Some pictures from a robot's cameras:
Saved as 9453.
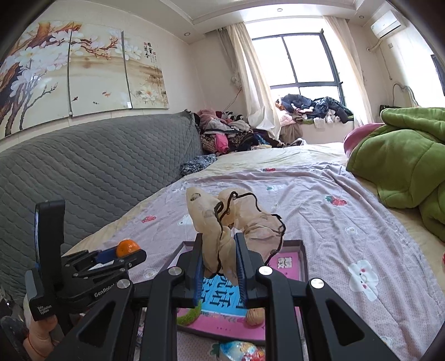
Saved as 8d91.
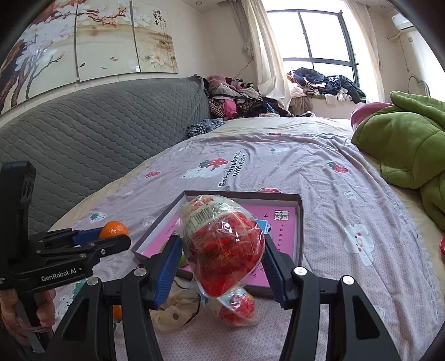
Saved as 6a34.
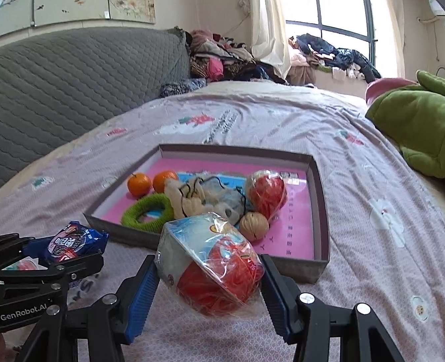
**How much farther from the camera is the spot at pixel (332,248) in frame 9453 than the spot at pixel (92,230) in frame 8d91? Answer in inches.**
5.6 inches

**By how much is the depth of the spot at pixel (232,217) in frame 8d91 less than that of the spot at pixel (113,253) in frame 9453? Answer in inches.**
4.0 inches

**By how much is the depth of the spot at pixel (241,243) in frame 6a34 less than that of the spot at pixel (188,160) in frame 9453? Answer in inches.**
56.4 inches

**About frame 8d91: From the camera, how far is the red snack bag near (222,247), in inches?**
3.6 inches

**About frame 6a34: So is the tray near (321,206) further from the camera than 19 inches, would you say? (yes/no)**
No

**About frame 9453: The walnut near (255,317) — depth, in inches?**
7.9 inches

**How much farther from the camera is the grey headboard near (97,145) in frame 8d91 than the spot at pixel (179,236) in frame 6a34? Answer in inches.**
23.1 inches

